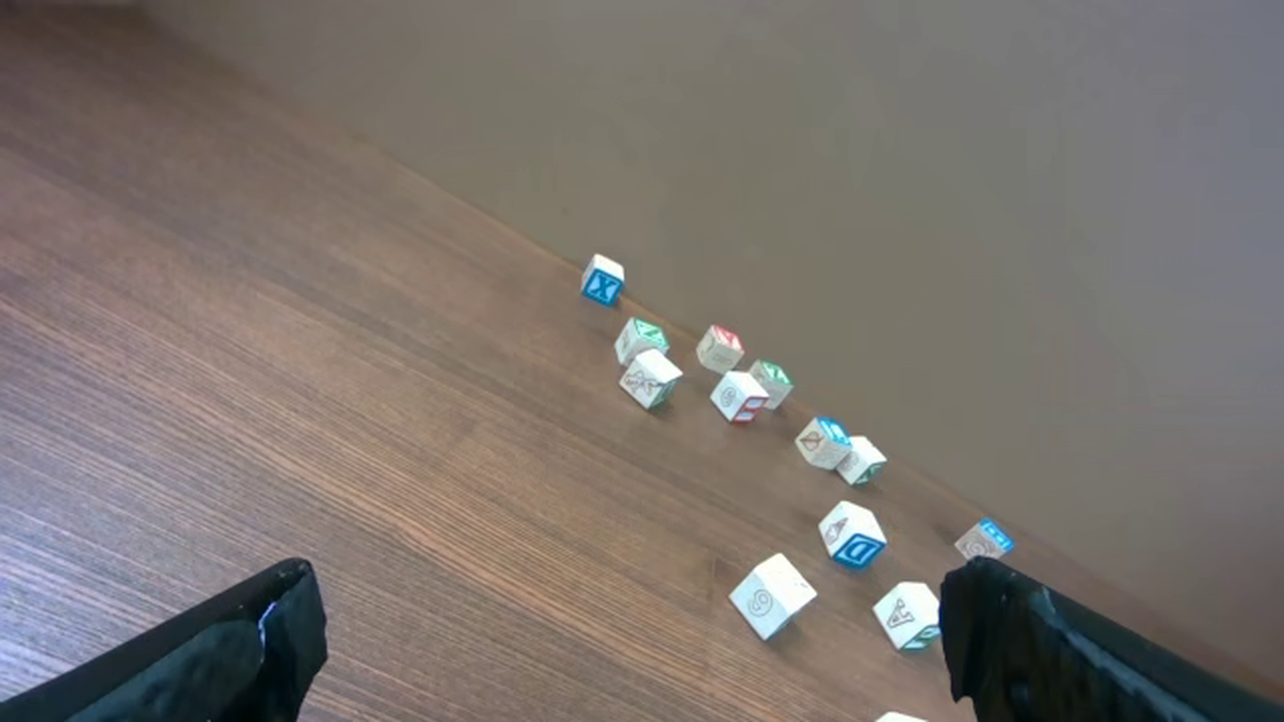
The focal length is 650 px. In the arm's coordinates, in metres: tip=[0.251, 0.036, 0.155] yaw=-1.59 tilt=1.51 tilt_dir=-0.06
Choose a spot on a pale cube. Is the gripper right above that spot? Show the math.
Pale cube: pixel (853, 538)
Spot straight below the gripper: below the picture
Error right in the picture ~ 0.252 m
Error up in the picture ~ 0.261 m
Picture right, in the arm's axes = (cos(yaw), sin(yaw)) = (cos(-1.59), sin(-1.59)) = (-0.019, -1.000)
Picture up, in the arm's axes = (-sin(yaw), cos(yaw)) = (1.000, -0.019)
Move = error right * picture right + error up * picture up = 0.252 * (-0.019, -1.000) + 0.261 * (1.000, -0.019) = (0.256, -0.257) m
Target = tip + move = (0.251, 0.036) + (0.256, -0.257) = (0.507, -0.221) m
Distance to move = sqrt(0.256**2 + (-0.257)**2) = 0.363 m
Lined up (within 0.02 m)? 0.363 >= 0.02, so no
